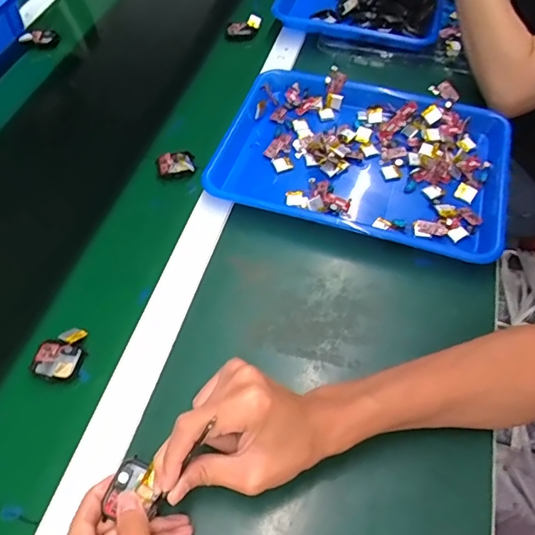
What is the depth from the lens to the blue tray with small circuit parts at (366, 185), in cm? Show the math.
Opposite edges: (219, 143), (507, 217)
Physical size parallel to the image plane ~ 36.3 cm
Size in the image = sqrt((507 - 219)**2 + (217 - 143)**2) = 297 px
Focal length ~ 500 px
Depth = focal length * physical size / size in the image = 500 * 36.3 / 297 = 61.1 cm
